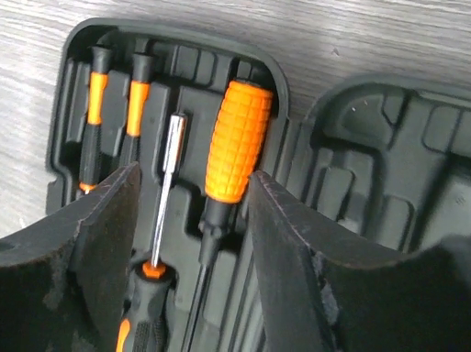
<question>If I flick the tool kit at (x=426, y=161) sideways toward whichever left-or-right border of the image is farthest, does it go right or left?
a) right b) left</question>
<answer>b</answer>
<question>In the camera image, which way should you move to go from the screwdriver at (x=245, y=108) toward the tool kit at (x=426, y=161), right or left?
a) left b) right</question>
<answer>b</answer>
